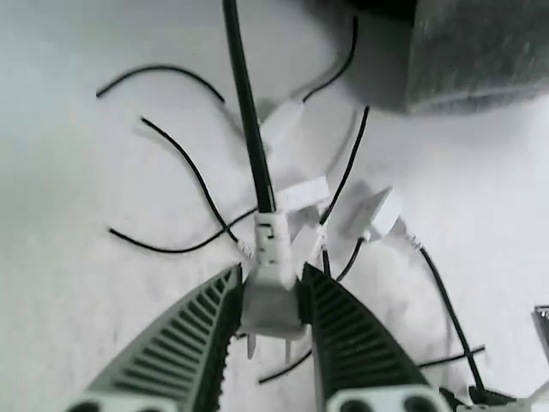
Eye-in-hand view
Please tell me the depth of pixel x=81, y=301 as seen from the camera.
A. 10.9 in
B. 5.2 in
A
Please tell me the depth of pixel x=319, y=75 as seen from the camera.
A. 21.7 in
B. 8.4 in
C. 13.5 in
C
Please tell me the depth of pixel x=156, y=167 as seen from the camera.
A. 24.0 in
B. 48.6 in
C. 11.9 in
C
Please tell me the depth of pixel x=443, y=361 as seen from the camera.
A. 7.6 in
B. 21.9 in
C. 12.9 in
C
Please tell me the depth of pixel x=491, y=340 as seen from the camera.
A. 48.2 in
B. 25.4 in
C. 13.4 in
C
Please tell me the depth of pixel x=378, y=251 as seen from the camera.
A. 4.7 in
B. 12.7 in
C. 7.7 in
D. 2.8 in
B
